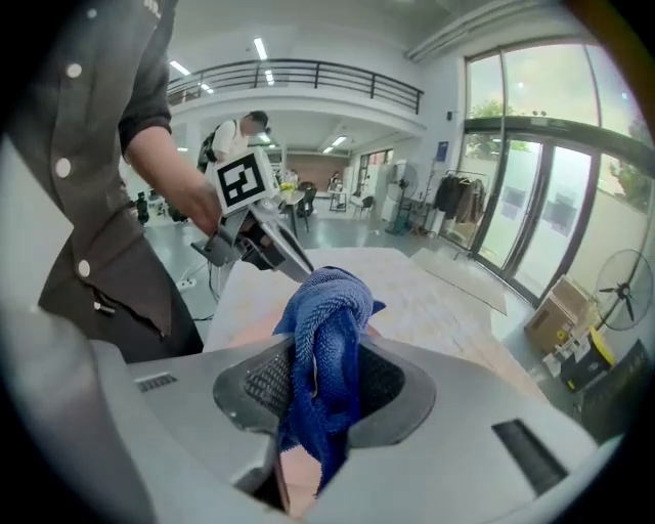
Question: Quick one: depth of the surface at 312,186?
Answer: 135.8 inches

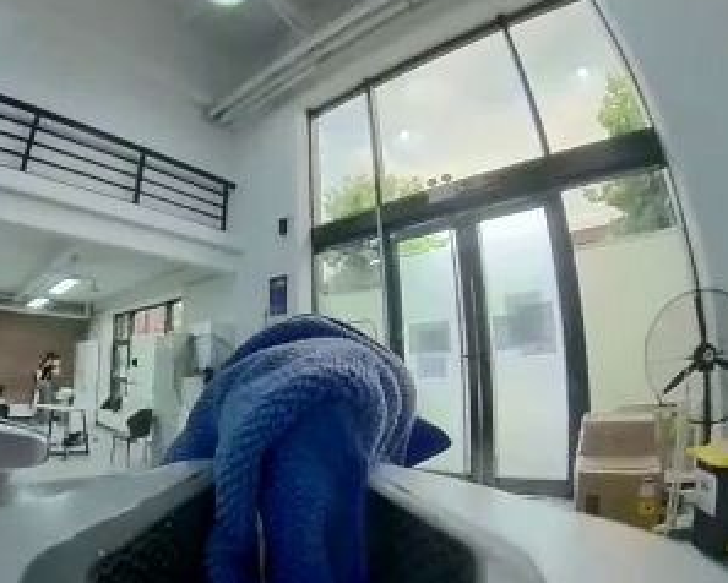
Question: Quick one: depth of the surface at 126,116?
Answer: 138.8 inches

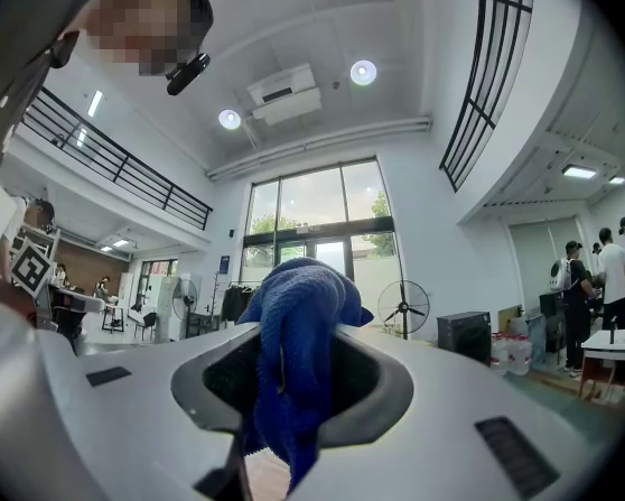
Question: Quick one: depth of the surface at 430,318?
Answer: 94.5 inches

